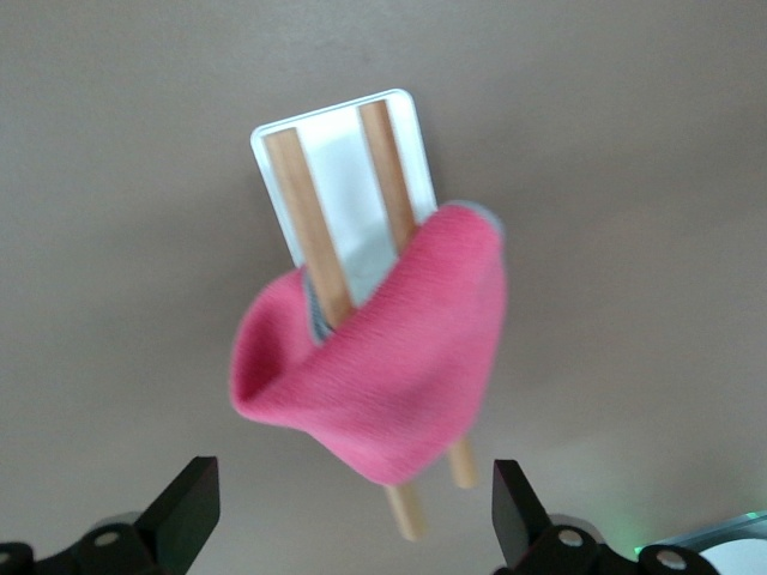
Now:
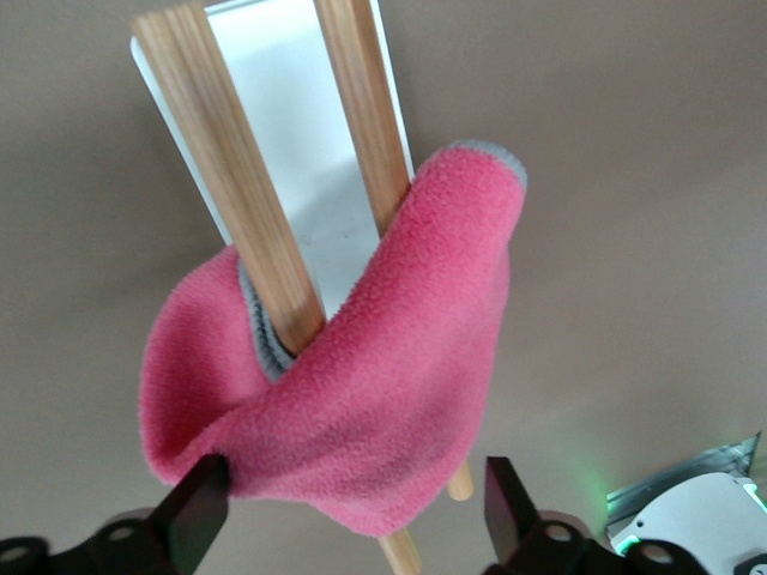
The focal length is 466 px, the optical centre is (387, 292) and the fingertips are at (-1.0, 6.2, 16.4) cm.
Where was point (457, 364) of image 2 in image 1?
[448, 355]
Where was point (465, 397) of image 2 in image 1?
[458, 385]
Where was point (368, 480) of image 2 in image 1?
[378, 426]
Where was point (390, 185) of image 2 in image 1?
[402, 226]
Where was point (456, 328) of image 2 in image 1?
[445, 325]
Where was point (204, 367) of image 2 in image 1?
[274, 346]
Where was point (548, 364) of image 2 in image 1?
[560, 400]
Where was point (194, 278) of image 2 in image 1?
[274, 285]
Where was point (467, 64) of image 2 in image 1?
[480, 149]
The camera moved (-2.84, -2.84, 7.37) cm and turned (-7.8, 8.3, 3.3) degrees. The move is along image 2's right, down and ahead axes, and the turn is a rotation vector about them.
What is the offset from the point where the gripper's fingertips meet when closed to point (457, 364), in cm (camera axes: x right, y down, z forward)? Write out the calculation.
Same point in image 1: (448, 355)
Lens distortion: small
Corrected for the turn = (448, 355) rotated by (7.8, -8.3, -3.3) degrees = (381, 289)
Shift in x = 381 − 457 = -76 px
Pixels from centre = 381 − 387 = -6 px
Depth = (focal length × move right − pixels from centre × move ahead) / shift = (466 × (-2.84) − (-6) × 7.37) / (-76) = (-1323.44 − (-44.22)) / (-76) = -1279.22 / (-76) = 16.8 cm
Right of the camera = (x − centre x) × depth / focal length = (457 − 387) × 16.8 / 466 = 2.5 cm
Down from the camera = (y − centre y) × depth / focal length = (364 − 292) × 16.8 / 466 = 2.6 cm
Offset = (right, down, depth) − fingertips = (2.5, 2.6, 16.8) − (-1.0, 6.2, 16.4) = (3.5, -3.6, 0.4) cm
Between the fingers? no
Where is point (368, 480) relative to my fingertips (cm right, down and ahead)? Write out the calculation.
Same point in image 1: (378, 426)
Lens distortion: small
Corrected for the turn = (378, 426) rotated by (7.8, -8.3, -3.3) degrees = (317, 363)
Shift in y = 363 − 480 = -117 px
Pixels from centre = 363 − 292 = 71 px
Depth = (focal length × move down − pixels from centre × move ahead) / shift = (466 × (-2.84) − 71 × 7.37) / (-117) = (-1323.44 − 523.27) / (-117) = -1846.71 / (-117) = 15.8 cm
Right of the camera = (x − centre x) × depth / focal length = (368 − 387) × 15.8 / 466 = -0.6 cm
Down from the camera = (y − centre y) × depth / focal length = (480 − 292) × 15.8 / 466 = 6.4 cm
Offset = (right, down, depth) − fingertips = (-0.6, 6.4, 15.8) − (-1.0, 6.2, 16.4) = (0.4, 0.2, -0.6) cm
Between the fingers? yes
